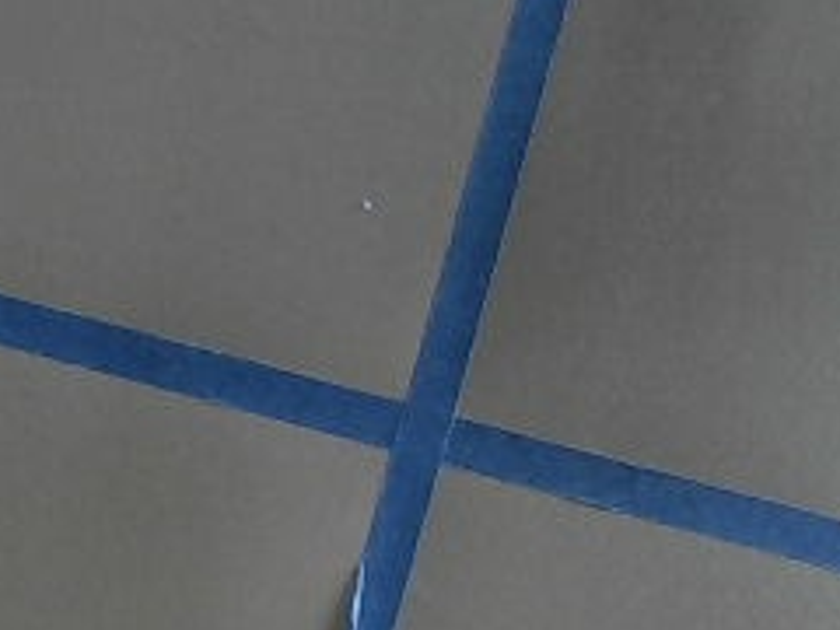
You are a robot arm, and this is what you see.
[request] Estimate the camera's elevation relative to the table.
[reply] 12.6 inches
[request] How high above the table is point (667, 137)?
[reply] 0.0 inches
